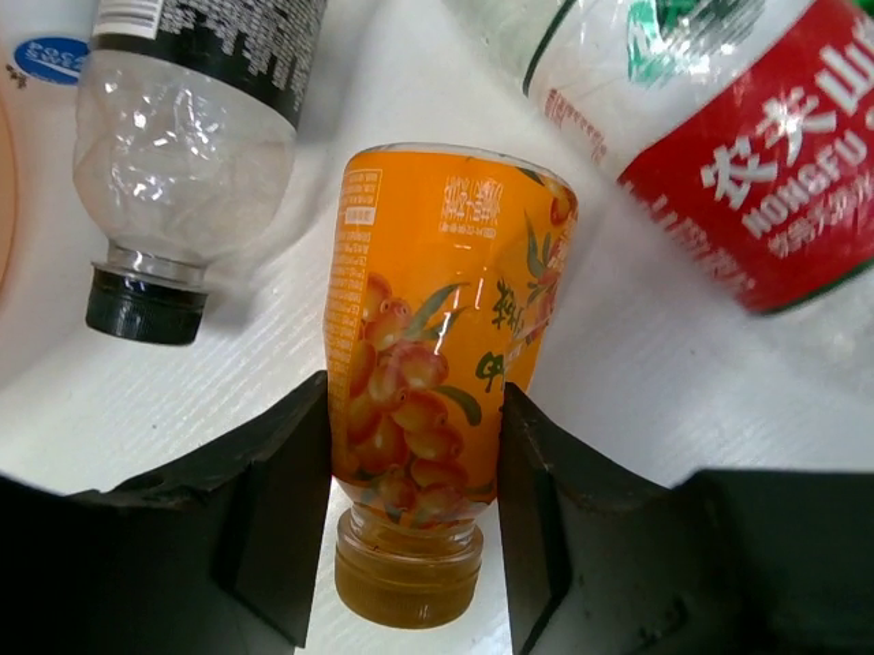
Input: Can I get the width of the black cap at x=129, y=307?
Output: Around 1.6 centimeters across.
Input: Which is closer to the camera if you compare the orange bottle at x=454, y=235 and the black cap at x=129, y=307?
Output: The orange bottle is the nearer one.
